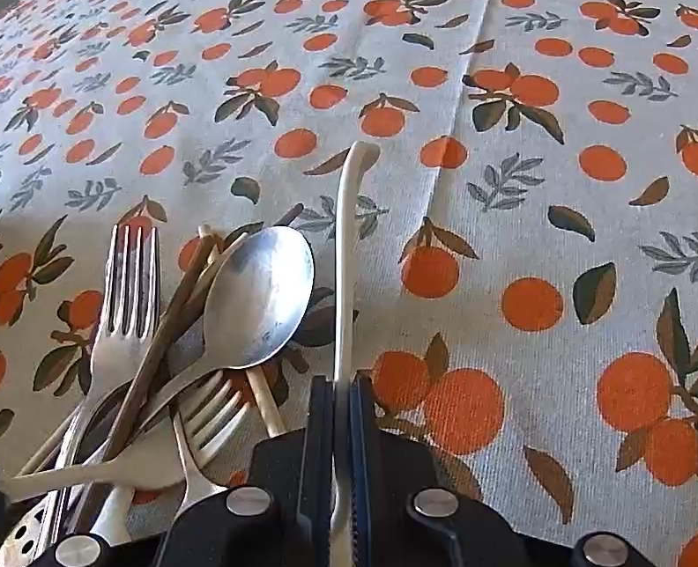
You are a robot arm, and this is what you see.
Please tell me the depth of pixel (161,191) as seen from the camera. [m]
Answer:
0.250m.
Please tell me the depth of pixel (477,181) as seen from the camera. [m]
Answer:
0.212m.
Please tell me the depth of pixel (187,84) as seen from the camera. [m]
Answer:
0.309m.
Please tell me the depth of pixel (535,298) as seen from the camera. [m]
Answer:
0.176m.
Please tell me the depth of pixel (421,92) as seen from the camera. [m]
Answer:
0.255m.
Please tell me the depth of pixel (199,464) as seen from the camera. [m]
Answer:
0.161m.
